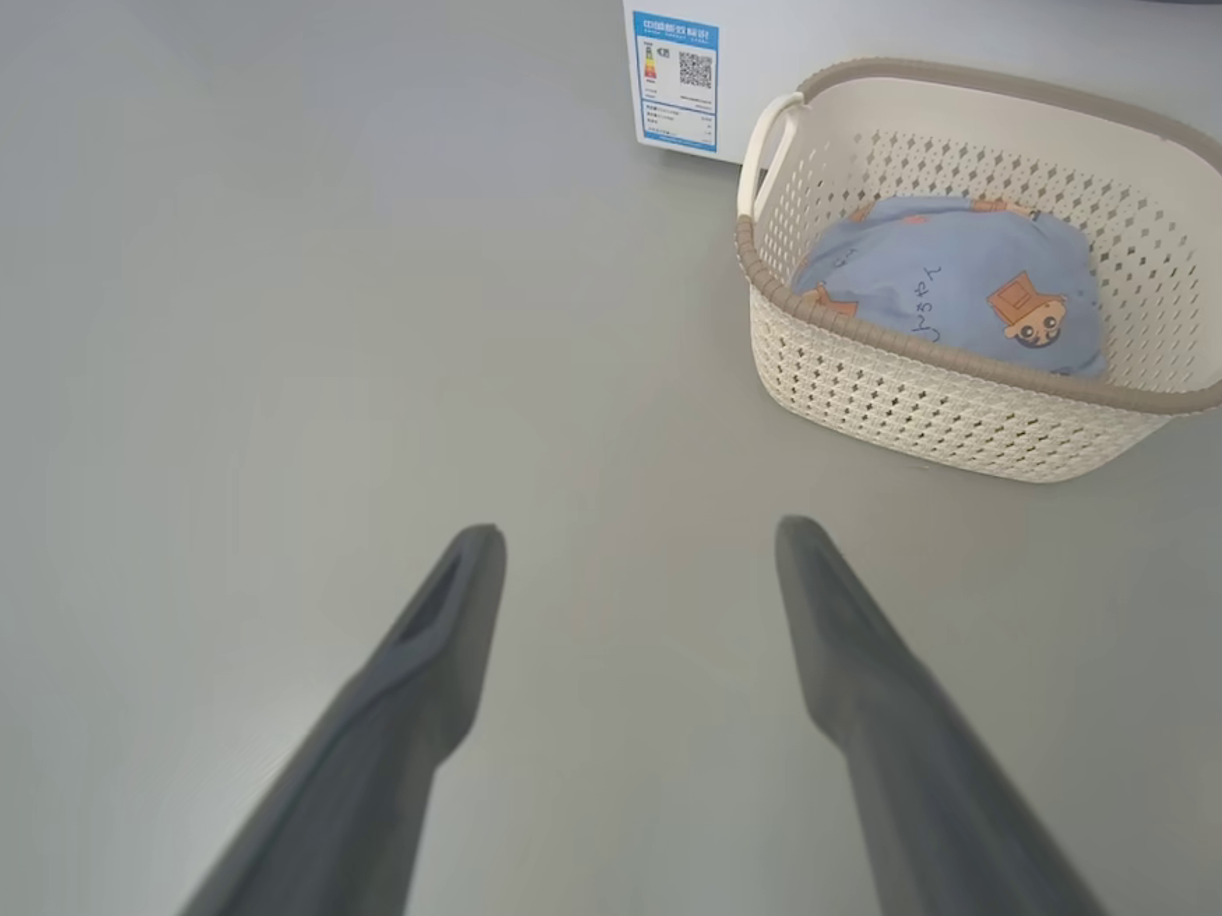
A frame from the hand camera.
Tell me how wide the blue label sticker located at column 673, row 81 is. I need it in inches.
2.5 inches.
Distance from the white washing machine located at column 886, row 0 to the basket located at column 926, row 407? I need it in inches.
9.8 inches.
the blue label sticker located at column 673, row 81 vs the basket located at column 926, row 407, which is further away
The blue label sticker.
